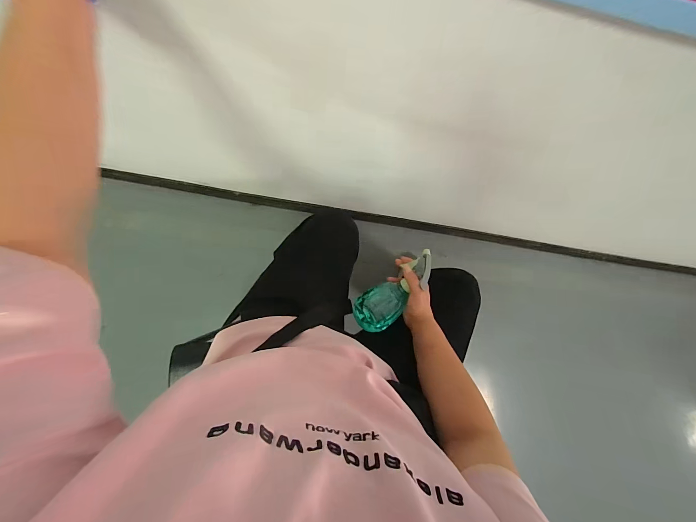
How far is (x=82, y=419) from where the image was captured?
192 millimetres

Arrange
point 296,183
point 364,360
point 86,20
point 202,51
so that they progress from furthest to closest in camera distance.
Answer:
1. point 296,183
2. point 202,51
3. point 364,360
4. point 86,20

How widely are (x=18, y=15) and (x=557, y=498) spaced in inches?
76.90

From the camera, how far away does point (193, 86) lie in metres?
0.595

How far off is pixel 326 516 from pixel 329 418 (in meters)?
0.084

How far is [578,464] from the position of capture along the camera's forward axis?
1.218m

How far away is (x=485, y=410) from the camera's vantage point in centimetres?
42.1

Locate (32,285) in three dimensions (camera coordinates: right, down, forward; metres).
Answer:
(-0.213, 0.017, 0.206)

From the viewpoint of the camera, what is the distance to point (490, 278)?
1.400 metres

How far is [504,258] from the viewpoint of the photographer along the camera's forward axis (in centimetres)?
134.0

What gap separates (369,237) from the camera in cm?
121.1

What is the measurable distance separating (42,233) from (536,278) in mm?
1458

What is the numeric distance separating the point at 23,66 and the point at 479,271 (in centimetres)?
148.2

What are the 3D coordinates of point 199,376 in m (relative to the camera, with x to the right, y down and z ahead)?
(-0.131, 0.102, 0.271)

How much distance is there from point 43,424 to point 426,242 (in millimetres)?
1138

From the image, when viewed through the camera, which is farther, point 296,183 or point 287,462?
point 296,183

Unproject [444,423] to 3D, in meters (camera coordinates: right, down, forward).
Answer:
(0.133, 0.223, 0.420)

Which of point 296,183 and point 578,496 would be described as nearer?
point 296,183

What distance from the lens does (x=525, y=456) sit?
4.532ft

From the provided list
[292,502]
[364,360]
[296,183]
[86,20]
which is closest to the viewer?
[292,502]

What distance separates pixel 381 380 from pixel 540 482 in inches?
59.01

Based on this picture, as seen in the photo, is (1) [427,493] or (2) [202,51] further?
(2) [202,51]

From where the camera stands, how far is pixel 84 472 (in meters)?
0.153
